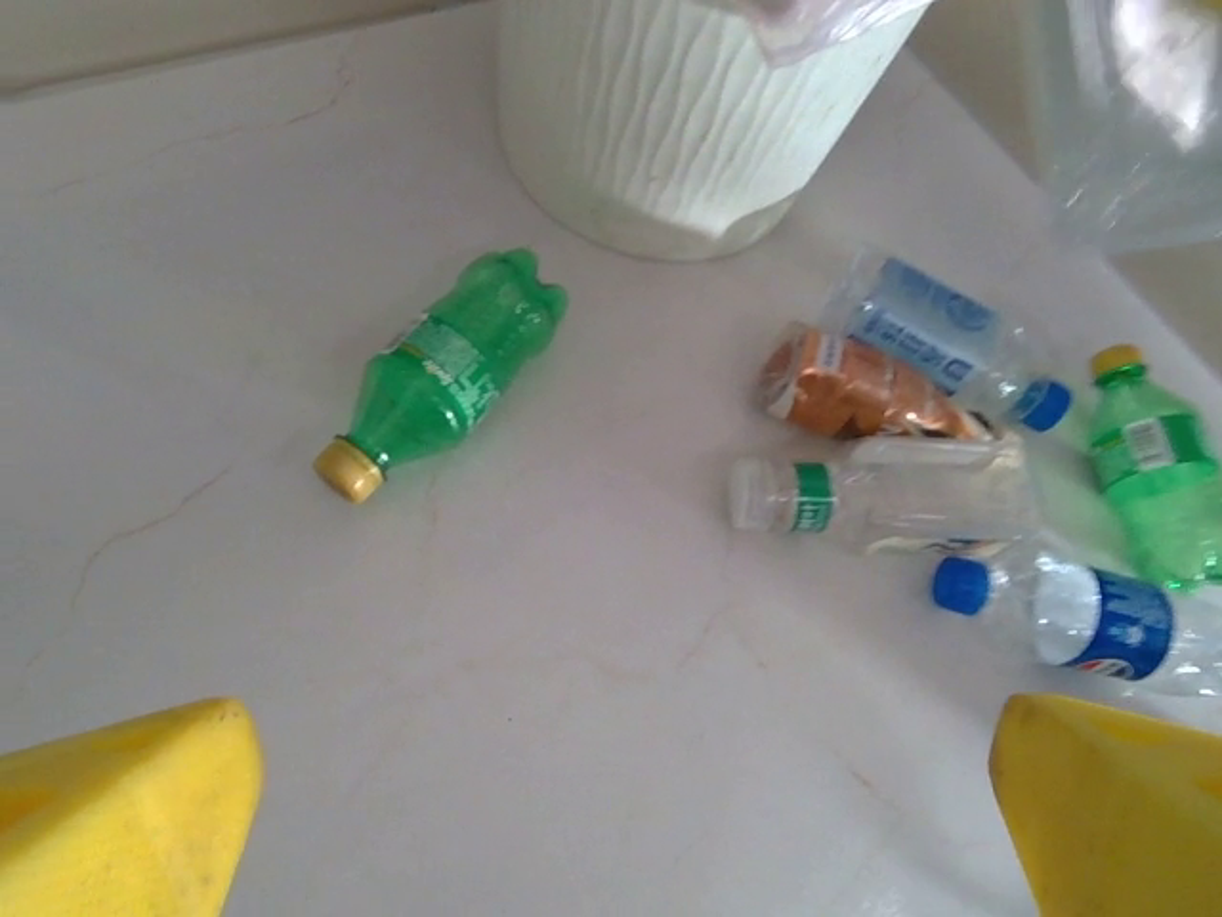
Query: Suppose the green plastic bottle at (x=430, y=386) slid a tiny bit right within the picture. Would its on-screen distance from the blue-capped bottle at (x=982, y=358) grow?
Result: No.
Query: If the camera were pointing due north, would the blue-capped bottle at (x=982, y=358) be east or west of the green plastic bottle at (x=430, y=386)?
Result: East.
